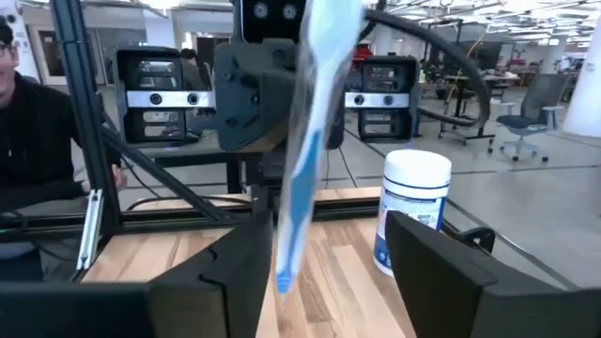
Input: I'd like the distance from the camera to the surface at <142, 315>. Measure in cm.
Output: 3.5 cm
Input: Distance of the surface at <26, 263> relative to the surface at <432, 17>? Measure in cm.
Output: 595.0 cm
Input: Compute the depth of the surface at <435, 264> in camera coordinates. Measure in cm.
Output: 7.3 cm
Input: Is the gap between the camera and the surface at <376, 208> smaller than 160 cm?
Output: yes
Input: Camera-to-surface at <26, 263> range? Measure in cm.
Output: 105.0 cm
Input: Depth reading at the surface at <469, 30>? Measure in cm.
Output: 489.7 cm
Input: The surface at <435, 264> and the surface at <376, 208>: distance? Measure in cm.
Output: 71.1 cm
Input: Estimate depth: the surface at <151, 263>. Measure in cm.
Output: 56.4 cm
